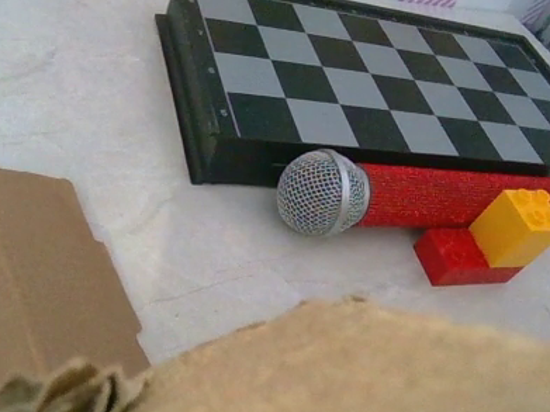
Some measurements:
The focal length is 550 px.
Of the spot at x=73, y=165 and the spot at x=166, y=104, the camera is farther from the spot at x=166, y=104.
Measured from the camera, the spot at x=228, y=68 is 14 inches away.
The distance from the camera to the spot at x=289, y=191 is 12 inches.
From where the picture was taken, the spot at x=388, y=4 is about 24 inches away.
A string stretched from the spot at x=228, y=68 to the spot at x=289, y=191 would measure 4 inches.
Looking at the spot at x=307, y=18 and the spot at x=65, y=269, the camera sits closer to the spot at x=65, y=269.
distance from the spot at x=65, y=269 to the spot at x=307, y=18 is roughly 11 inches
